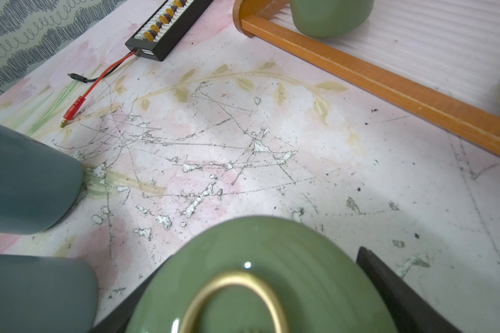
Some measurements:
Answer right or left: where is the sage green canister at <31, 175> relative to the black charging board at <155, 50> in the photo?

Left

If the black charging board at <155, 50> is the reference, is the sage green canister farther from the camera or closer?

Closer

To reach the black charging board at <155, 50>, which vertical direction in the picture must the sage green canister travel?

Up

